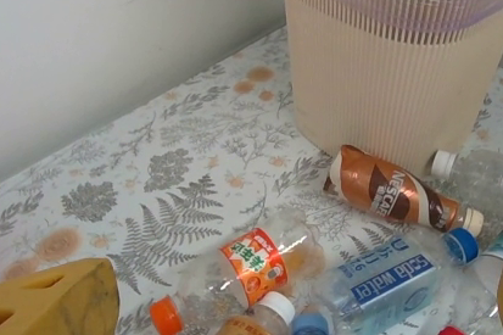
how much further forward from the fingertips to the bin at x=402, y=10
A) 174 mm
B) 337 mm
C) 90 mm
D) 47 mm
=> B
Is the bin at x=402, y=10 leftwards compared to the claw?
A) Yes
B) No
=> B
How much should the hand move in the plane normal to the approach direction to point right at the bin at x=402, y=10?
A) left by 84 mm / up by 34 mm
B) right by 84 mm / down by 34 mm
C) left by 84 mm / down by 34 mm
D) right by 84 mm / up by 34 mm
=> B
